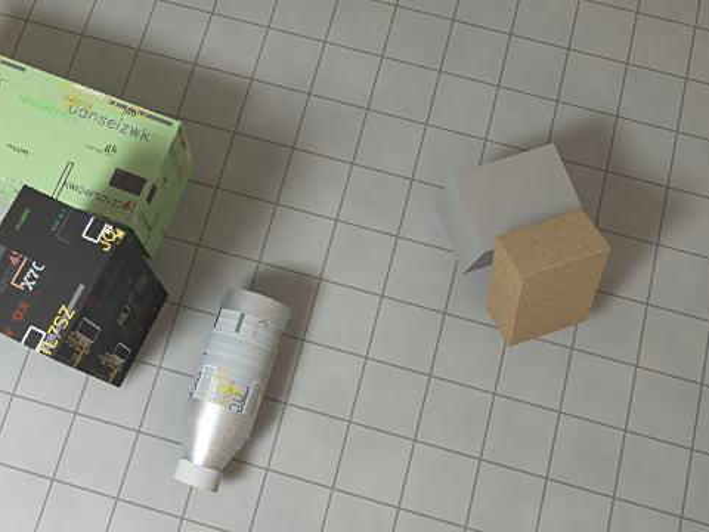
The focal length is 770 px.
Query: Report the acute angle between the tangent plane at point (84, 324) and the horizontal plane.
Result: 90 deg
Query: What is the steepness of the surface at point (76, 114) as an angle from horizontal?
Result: 0 deg
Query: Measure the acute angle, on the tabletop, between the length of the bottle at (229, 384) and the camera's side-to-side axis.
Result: 73 deg
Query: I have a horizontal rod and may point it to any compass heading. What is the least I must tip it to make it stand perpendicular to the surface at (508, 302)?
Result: 0 deg
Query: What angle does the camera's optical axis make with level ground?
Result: 75 deg
